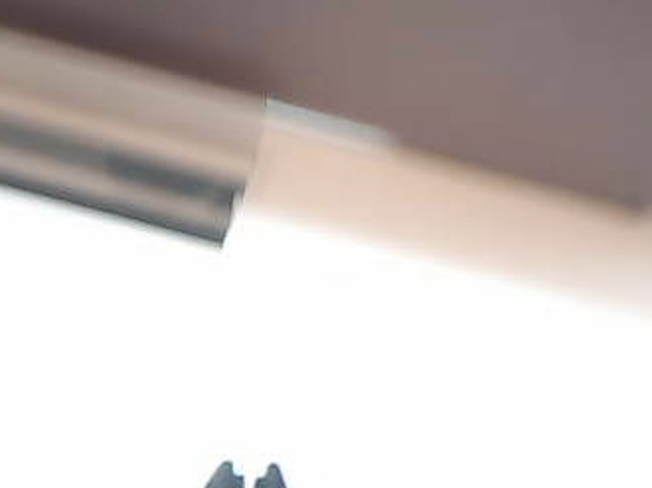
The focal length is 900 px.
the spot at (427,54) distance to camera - 24.8 in
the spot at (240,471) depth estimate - 21.8 in
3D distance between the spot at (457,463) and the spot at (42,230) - 12.8 in
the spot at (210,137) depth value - 28.0 in
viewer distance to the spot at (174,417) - 22.4 in
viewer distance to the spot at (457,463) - 22.8 in
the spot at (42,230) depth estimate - 25.2 in
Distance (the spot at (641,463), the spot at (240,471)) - 10.2 in
